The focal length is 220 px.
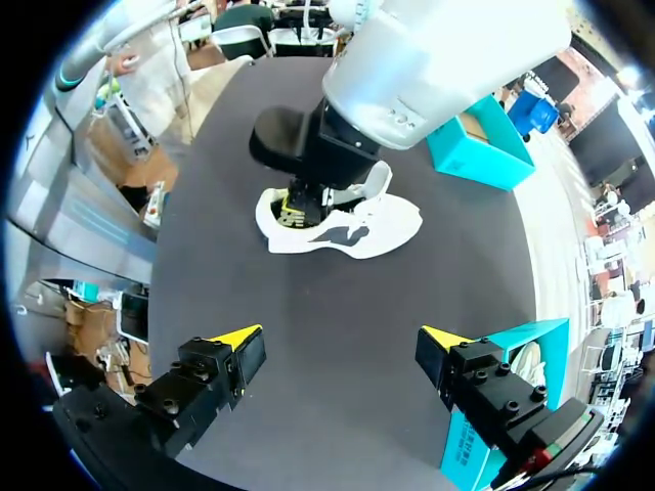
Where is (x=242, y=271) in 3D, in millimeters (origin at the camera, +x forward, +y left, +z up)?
(358, 179, -36)

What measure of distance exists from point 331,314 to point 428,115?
0.324 metres

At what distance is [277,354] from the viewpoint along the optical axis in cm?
32.7

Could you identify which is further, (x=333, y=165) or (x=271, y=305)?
(x=271, y=305)

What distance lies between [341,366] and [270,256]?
232 millimetres

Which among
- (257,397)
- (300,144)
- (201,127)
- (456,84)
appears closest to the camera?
(456,84)

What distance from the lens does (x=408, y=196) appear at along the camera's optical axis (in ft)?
1.467

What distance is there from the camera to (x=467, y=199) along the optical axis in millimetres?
473

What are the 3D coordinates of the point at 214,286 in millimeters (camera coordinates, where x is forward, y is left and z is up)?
(342, 233, -65)

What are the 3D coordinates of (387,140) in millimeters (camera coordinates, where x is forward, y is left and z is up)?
(137, -33, 79)

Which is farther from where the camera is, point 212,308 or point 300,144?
point 212,308

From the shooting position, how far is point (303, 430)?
289mm

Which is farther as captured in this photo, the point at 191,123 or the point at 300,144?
the point at 191,123

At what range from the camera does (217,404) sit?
55 millimetres

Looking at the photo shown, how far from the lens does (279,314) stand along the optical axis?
34.7 centimetres

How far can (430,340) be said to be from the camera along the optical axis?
0.094 meters

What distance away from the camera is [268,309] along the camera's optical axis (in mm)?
347

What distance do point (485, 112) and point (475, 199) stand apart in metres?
0.426

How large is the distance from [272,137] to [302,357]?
327 mm

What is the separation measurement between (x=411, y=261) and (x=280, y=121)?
13.21 inches

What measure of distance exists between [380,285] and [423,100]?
0.322 meters

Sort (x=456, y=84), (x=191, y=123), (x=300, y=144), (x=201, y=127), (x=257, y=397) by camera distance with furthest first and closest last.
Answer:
(x=191, y=123)
(x=201, y=127)
(x=257, y=397)
(x=300, y=144)
(x=456, y=84)

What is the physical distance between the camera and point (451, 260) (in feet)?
1.374
